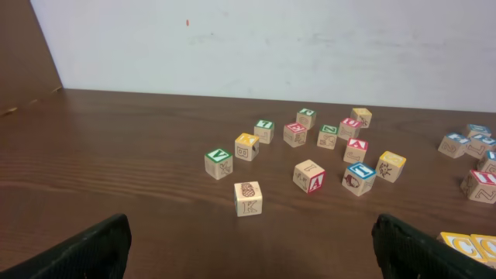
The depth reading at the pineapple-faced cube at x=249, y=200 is 29.4cm.
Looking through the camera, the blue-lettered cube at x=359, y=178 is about 33.1cm away.
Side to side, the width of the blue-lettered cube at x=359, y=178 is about 3.8cm.
